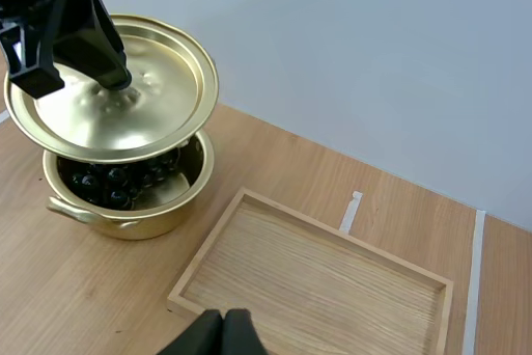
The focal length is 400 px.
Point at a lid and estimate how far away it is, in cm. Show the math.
Pixel: (85, 123)
Endpoints: (36, 142), (201, 47)
Apparent size = √((201 - 36)² + (142 - 47)²) = 190 px
Physical size ≈ 16.7 cm
Distance from the camera = focal length × physical size / apparent size = 400 × 16.7 / 190 = 35.2 cm
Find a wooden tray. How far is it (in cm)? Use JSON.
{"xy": [350, 317], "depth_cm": 40.9}
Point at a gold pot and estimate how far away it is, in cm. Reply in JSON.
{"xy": [163, 208], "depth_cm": 37.7}
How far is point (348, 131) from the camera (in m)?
0.533
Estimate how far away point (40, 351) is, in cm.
34.9
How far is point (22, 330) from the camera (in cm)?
35.6
